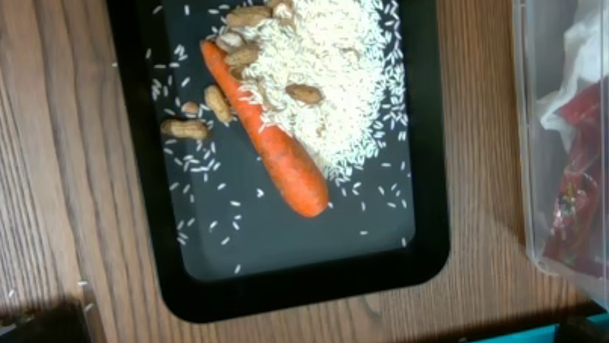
How far into the scene is pixel 129,319, counting from the camera? The distance between the lens and pixel 129,319 is 34.0 cm.
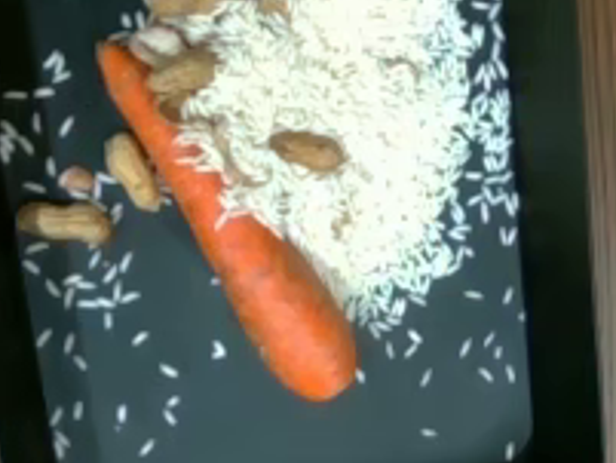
How far into the scene is pixel 547,26, counting from the camera? The distance between the lens and pixel 547,26 is 33.1 cm.
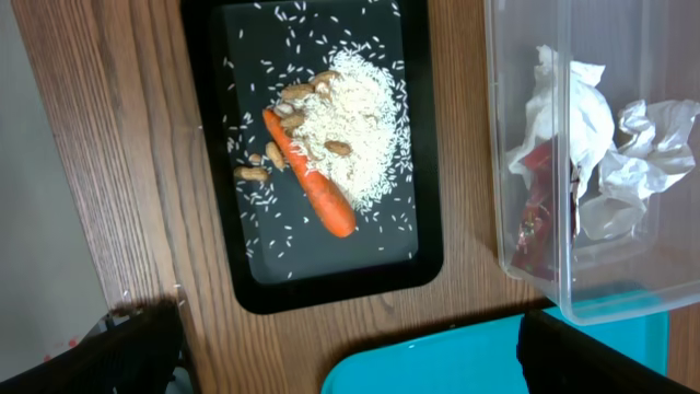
How far into the scene is pixel 314,217, counting from the camera? The distance between the lens and pixel 314,217 is 33.1 cm.
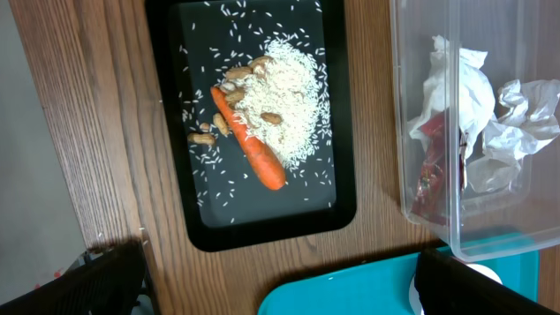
How far into the scene is pixel 382,257, counting from the camera? The distance between the lens and pixel 382,257 is 38.7 cm.
